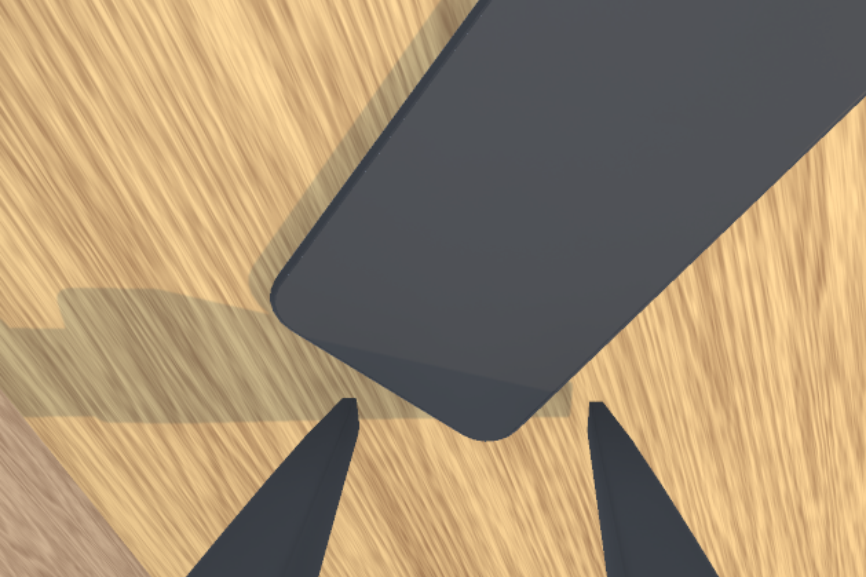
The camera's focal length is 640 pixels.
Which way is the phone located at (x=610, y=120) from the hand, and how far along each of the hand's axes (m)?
right by 0.032, up by 0.084, back by 0.004
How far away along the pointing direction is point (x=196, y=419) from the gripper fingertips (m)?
0.005
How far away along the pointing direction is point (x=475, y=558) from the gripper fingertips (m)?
0.007
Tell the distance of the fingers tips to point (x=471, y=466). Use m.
0.025
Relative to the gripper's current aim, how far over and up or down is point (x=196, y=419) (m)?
left by 0.082, down by 0.008
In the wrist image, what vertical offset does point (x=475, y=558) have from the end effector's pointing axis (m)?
down by 0.065
